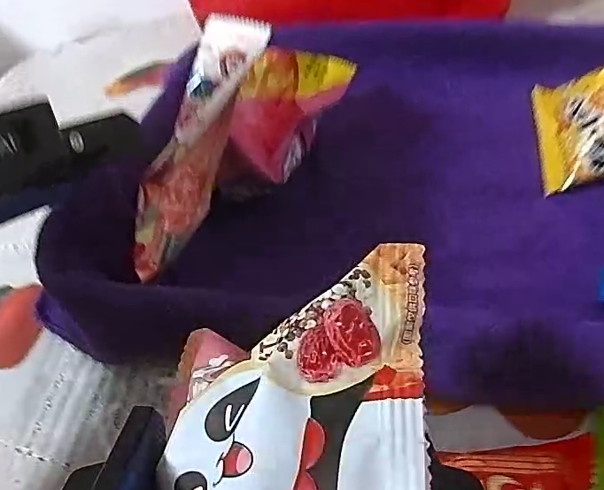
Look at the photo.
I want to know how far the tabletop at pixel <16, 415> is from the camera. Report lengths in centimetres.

21.7 centimetres.

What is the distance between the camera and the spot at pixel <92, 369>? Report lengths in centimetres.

22.6 centimetres.

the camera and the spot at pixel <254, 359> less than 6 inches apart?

Yes.

